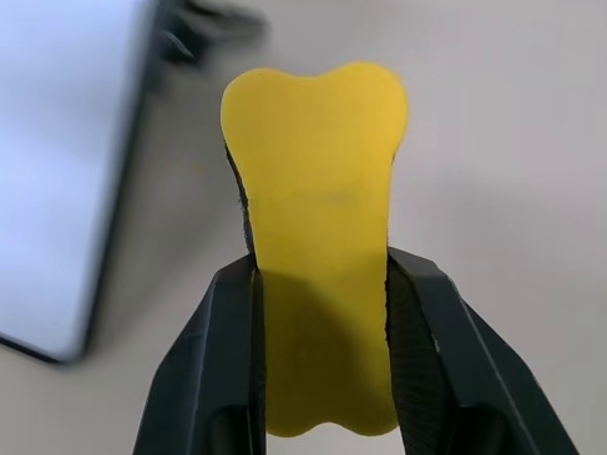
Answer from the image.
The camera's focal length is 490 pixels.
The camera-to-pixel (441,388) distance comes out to 6.5 cm.
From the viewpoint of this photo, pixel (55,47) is 14.6 cm away.
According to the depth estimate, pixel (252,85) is 9.0 cm from the camera.
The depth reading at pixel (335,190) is 9.0 cm.
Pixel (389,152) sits 9.2 cm from the camera.
